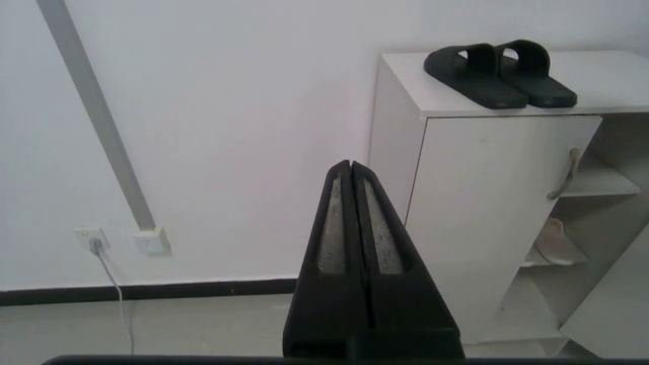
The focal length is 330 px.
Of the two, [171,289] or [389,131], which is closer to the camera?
[389,131]

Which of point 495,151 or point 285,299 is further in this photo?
point 285,299

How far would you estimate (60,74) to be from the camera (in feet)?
2.119

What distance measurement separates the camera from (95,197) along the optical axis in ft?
2.668

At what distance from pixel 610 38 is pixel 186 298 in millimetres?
1334

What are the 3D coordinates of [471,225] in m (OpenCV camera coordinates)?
(0.267, 0.070, 0.586)

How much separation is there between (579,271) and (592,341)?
0.197 m

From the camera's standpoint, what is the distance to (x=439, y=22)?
670 millimetres

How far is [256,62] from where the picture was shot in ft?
2.213

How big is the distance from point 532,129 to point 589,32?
1.502 ft

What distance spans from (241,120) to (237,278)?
53.4 cm

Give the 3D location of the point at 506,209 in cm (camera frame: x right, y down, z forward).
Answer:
(32.3, 4.0, 57.1)

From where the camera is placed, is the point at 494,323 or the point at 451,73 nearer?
the point at 451,73

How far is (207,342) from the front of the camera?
0.968 metres

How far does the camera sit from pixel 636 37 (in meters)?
0.740

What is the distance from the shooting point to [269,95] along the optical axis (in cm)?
71.5

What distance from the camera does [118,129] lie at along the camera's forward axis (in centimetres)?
72.4

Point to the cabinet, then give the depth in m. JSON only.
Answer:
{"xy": [487, 203], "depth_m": 0.556}
